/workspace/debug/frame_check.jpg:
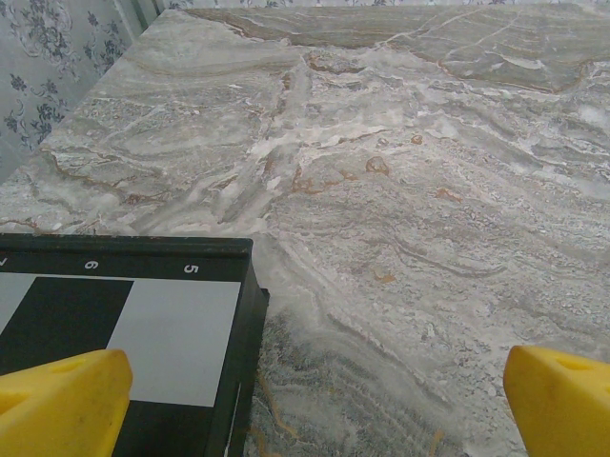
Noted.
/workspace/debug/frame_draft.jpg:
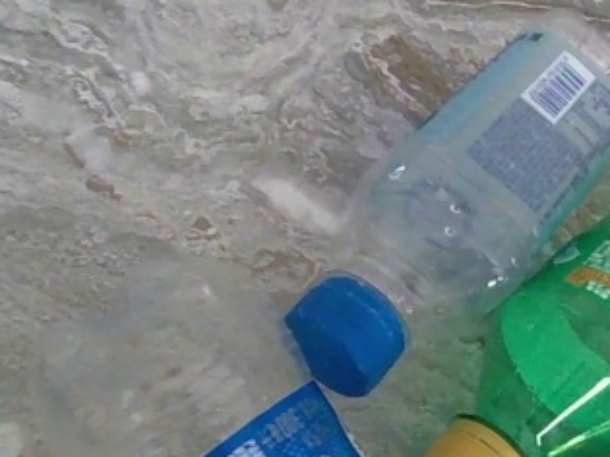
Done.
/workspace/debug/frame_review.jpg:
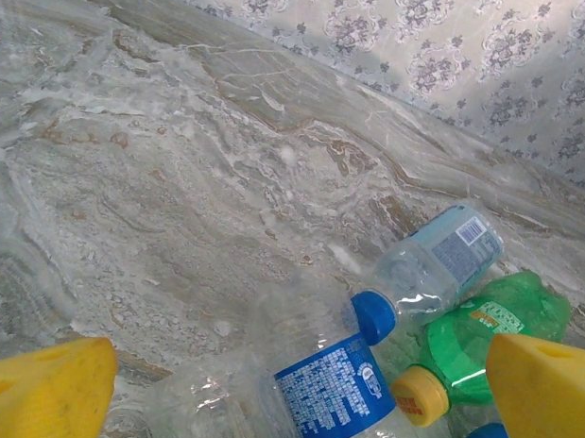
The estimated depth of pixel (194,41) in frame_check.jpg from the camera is 34 cm.
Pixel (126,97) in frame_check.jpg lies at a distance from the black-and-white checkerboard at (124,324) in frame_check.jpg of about 23 cm.
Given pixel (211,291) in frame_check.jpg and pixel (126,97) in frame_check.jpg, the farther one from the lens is pixel (126,97) in frame_check.jpg.
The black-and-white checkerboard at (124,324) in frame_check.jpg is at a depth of 12 cm.
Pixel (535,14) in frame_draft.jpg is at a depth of 35 cm.
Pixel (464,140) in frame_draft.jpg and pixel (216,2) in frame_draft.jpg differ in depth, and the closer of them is pixel (464,140) in frame_draft.jpg.
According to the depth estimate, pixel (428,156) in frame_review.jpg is 42 cm from the camera.
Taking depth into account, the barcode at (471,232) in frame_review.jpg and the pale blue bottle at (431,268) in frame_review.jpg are 6 cm apart.
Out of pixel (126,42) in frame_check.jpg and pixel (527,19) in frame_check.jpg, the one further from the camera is pixel (126,42) in frame_check.jpg.
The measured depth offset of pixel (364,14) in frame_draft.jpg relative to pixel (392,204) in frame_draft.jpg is 10 cm.
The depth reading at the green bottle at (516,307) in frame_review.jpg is 25 cm.
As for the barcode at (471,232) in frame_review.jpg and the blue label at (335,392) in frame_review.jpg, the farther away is the barcode.
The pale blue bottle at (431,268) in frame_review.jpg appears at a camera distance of 25 cm.
